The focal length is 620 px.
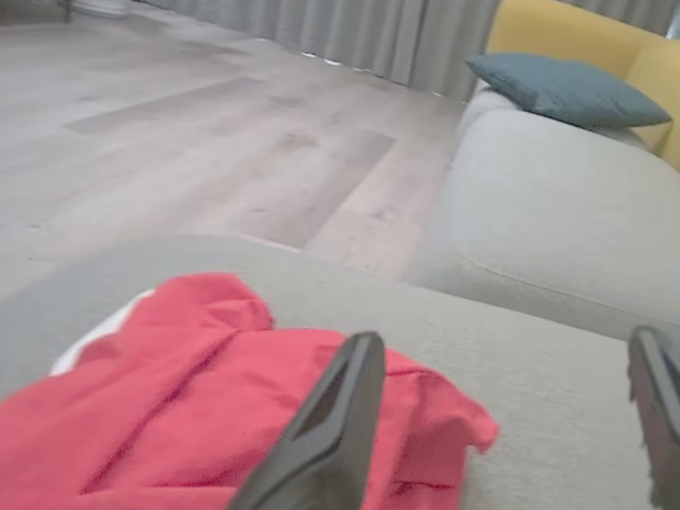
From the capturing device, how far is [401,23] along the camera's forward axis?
3625mm

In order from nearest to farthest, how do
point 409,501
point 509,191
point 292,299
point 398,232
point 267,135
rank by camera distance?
point 409,501, point 292,299, point 509,191, point 398,232, point 267,135

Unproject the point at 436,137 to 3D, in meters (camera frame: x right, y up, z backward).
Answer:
(0.406, 0.495, -2.649)

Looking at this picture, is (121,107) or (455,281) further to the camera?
(121,107)

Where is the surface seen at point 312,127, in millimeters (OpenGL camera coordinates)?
(-88, 450, -2341)

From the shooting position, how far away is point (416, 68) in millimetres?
3716

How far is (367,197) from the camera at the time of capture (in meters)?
1.79

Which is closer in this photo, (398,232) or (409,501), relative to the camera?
(409,501)

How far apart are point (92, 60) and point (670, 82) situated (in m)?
2.00

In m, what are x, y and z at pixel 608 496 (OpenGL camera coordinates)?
(0.136, -0.126, -0.293)

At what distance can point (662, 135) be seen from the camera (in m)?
1.77

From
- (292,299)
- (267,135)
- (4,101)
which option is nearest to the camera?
(292,299)

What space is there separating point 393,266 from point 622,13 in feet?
9.08

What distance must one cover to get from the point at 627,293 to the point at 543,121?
0.95 meters

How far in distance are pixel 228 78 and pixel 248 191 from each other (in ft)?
4.13

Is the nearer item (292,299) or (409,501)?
(409,501)

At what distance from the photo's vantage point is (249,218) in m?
1.48

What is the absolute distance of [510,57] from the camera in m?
1.85

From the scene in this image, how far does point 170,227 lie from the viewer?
136.8 centimetres

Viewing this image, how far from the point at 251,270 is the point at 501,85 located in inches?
58.97

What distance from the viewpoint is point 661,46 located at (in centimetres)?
229.0

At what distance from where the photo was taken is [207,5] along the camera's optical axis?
3.89 metres

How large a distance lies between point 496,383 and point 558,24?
8.807ft
